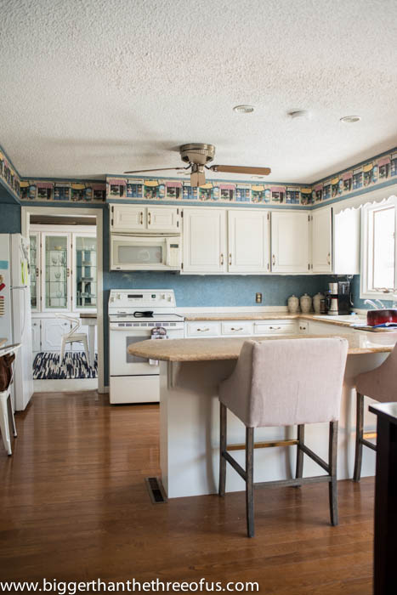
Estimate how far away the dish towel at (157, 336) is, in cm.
468.4
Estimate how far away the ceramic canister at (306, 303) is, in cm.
552.3
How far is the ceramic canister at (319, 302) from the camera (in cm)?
552.1
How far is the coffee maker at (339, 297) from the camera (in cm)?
495.7
